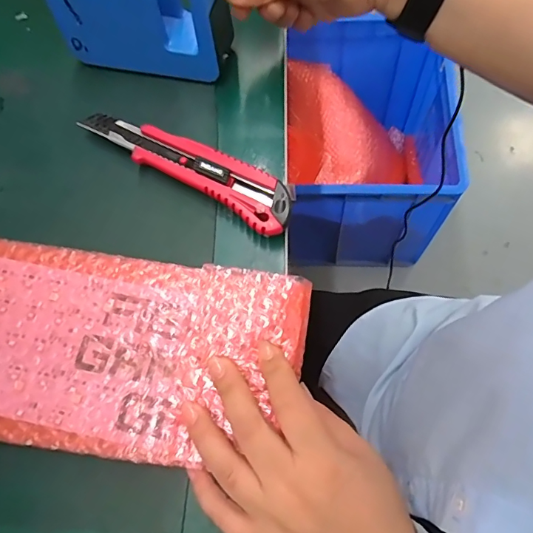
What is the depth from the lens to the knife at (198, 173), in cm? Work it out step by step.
Edge pixels: (96, 114), (286, 223)
Real size parallel to the image plane ≈ 16.4 cm
Size in the image = √((286 - 96)² + (223 - 114)²) = 219 px
Focal length ≈ 440 px
Distance = focal length × real size / size in the image = 440 × 16.4 / 219 = 32.9 cm
